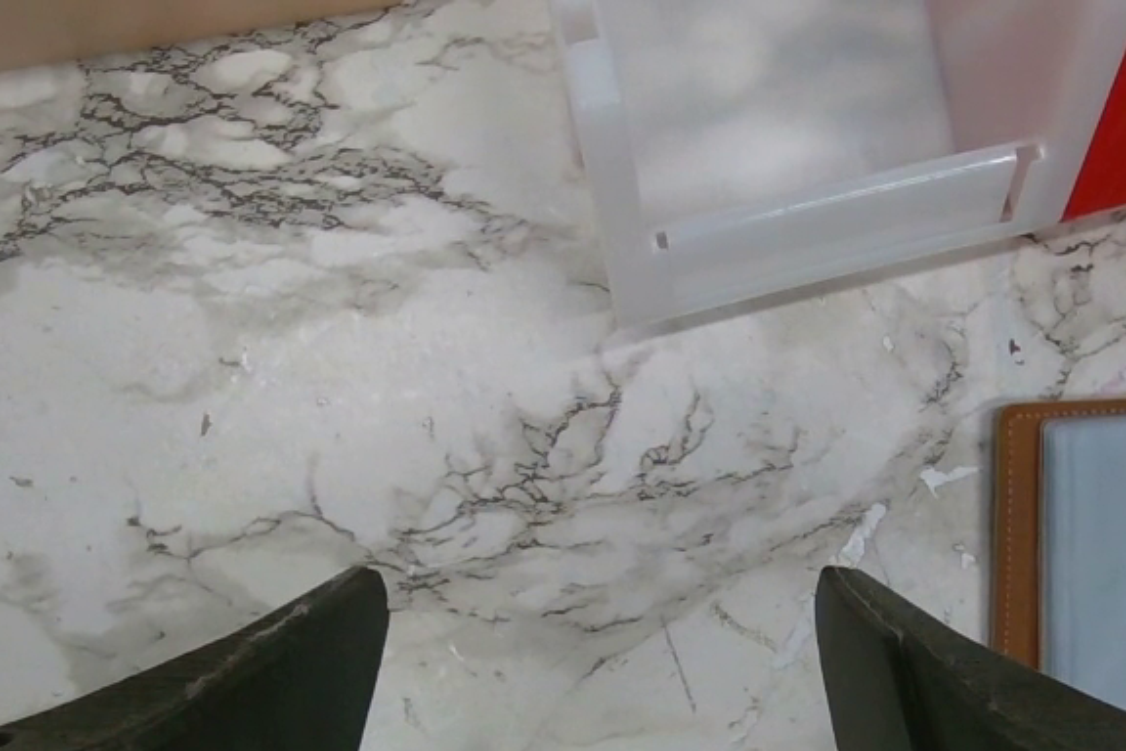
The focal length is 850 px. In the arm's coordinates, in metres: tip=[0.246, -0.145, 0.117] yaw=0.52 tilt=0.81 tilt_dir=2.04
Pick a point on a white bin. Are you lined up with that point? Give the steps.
White bin: at (829, 137)
Spot straight below the gripper: (600, 519)
Offset right in the image ≈ 0.067 m
Offset up in the image ≈ 0.110 m
Image right, in the arm's axes = (cos(yaw), sin(yaw)) = (cos(0.52), sin(0.52)) = (0.868, 0.497)
Image up, in the arm's axes = (-sin(yaw), cos(yaw)) = (-0.497, 0.868)
Move = offset right * image right + offset up * image up = 0.067 * (0.868, 0.497) + 0.110 * (-0.497, 0.868) = (0.003, 0.129) m
New position = tip + move = (0.246, -0.145) + (0.003, 0.129) = (0.249, -0.016) m
Length of the move = sqrt(0.003^2 + 0.129^2) = 0.129 m
Lined up (within 0.02 m)? 0.129 >= 0.02, so no
